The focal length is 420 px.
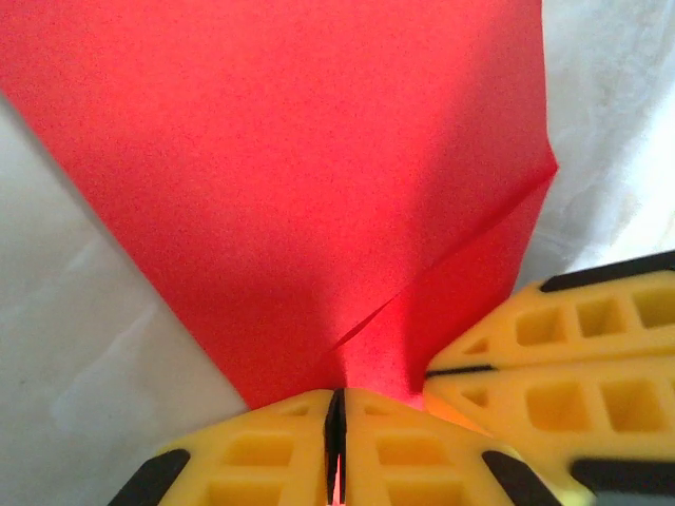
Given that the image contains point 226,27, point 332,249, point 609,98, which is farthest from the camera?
point 609,98

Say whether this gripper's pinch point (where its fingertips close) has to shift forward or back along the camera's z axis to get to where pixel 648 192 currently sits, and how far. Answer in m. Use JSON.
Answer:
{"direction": "forward", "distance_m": 0.067}

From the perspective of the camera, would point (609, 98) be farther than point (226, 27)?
Yes

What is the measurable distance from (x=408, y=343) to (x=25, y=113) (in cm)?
8.6

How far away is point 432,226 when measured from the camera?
0.307 feet

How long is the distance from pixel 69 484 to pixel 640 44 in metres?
0.17

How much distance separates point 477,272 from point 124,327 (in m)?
0.09

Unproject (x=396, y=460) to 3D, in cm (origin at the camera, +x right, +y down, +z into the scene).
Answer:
(1.1, 3.6, 7.2)

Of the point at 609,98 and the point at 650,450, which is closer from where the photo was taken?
the point at 650,450

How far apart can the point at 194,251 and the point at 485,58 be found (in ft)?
0.23

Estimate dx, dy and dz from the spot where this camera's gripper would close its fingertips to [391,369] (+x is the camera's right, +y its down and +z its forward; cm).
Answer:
(1.4, -0.7, 0.8)

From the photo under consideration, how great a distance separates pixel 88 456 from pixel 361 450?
0.04 m

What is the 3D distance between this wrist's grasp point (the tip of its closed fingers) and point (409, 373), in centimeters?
2.3

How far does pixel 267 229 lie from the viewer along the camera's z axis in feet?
0.23

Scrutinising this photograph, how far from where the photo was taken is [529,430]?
0.250 ft

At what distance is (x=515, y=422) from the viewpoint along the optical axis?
0.258 ft

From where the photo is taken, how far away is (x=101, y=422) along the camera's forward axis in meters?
0.06

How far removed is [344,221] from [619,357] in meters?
0.06

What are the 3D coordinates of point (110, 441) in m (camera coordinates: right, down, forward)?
(-0.035, 0.029, 0.065)

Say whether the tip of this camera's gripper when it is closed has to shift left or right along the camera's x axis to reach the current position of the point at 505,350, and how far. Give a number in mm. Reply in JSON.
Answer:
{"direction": "right", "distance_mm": 39}

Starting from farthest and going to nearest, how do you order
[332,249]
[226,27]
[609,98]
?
[609,98] > [332,249] > [226,27]

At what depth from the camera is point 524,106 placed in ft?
0.32

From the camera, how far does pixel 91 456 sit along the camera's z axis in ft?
0.21

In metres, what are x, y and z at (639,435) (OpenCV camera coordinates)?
(0.051, 0.030, 0.068)

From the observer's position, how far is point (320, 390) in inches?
3.44

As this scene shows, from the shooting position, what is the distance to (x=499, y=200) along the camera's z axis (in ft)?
0.34
